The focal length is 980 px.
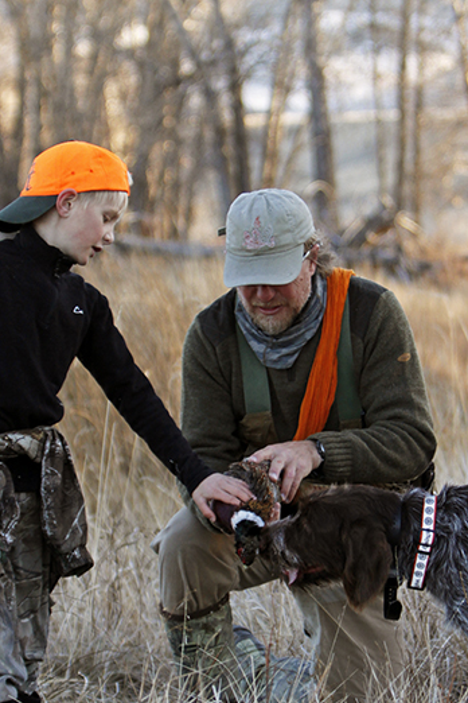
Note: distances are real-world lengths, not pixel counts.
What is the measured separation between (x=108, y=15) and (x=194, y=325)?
1398 cm

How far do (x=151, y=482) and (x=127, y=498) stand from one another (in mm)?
240

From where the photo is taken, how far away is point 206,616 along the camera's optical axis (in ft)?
12.0

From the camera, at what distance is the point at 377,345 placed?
361 centimetres

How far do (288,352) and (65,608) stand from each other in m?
1.58

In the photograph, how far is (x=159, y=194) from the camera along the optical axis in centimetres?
1956

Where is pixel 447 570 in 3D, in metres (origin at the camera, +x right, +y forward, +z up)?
(0.73, 3.32, -0.75)

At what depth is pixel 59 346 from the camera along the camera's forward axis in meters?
3.19

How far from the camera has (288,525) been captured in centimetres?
324

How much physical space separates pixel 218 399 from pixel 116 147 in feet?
51.2

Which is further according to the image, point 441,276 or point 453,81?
point 453,81

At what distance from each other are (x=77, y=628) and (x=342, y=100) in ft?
99.9

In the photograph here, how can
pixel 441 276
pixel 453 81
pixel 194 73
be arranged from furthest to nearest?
pixel 453 81 → pixel 194 73 → pixel 441 276

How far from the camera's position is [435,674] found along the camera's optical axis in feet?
10.8

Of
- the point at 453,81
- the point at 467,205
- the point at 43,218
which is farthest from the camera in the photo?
the point at 467,205

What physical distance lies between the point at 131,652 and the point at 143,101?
13.6 metres

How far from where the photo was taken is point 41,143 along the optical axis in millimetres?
15007

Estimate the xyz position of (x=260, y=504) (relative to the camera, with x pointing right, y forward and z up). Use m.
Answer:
(0.09, 3.31, -0.52)

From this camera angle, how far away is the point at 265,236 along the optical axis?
3.46 m

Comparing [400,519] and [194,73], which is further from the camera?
[194,73]

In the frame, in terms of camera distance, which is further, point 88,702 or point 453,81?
point 453,81

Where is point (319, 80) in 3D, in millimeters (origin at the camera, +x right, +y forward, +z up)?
(1403, 16484, 4445)

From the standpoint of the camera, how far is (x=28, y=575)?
3170mm
